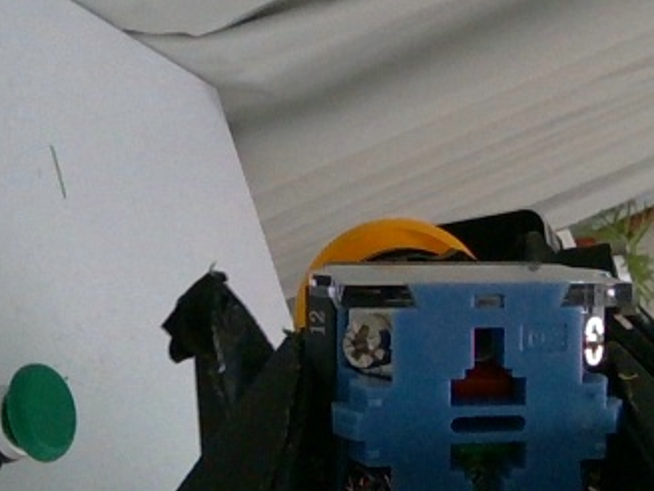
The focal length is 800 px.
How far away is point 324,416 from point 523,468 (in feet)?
0.07

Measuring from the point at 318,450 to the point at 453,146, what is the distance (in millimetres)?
1107

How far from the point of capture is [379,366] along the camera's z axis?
0.09 m

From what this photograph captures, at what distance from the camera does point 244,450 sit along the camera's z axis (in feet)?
0.25

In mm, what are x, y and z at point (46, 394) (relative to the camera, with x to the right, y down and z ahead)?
(-112, 59, 332)

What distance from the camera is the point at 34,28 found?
57.2 cm

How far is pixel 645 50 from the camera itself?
1004mm

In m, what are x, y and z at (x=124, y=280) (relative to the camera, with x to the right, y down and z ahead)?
(-0.144, 0.024, 0.582)

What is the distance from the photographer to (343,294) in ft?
0.29

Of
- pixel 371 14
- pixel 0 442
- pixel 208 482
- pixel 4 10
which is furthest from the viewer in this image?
pixel 371 14

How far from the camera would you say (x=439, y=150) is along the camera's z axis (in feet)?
3.77

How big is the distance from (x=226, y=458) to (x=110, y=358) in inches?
18.66

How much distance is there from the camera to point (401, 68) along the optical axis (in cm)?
92.0

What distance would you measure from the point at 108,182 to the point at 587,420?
55.8cm

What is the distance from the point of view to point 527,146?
135.4 centimetres

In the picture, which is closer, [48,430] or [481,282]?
[481,282]

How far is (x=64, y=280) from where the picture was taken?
511 millimetres

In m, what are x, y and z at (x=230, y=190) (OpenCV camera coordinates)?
(-0.101, -0.059, 0.845)

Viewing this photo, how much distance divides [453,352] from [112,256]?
51.8 cm

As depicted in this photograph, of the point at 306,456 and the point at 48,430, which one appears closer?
the point at 306,456

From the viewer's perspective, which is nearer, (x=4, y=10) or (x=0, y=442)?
(x=0, y=442)

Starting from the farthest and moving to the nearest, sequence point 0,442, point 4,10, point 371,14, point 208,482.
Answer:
point 371,14 → point 4,10 → point 0,442 → point 208,482

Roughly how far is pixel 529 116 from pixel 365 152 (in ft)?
0.96
